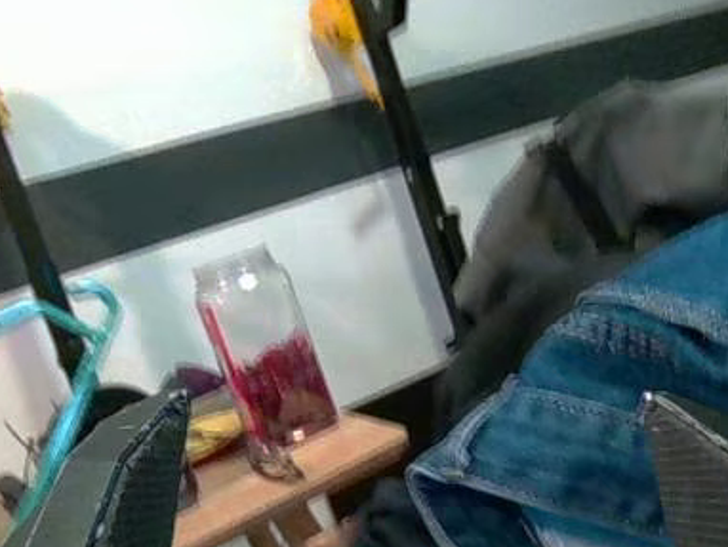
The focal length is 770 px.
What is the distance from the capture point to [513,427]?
0.276 meters

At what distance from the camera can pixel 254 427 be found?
0.990 meters

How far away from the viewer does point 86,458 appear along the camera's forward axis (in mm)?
86

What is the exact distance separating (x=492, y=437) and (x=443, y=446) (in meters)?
0.025

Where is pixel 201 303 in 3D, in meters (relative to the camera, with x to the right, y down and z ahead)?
(-0.212, 0.041, 1.008)

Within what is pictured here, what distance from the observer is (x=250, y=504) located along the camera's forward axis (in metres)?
0.845

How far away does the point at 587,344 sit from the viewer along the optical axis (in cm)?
27.7

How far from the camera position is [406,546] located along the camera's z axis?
0.333 metres

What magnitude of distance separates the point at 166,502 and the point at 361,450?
0.852 meters

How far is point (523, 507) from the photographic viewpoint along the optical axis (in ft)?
0.920

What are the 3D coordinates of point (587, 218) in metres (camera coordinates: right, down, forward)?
(0.229, -0.056, 0.802)

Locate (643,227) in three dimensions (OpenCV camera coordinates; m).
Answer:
(0.269, -0.043, 0.754)

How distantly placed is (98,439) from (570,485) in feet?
0.676

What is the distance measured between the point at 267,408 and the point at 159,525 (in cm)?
92.9

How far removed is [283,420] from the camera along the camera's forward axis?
3.307 feet

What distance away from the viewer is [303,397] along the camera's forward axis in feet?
3.358
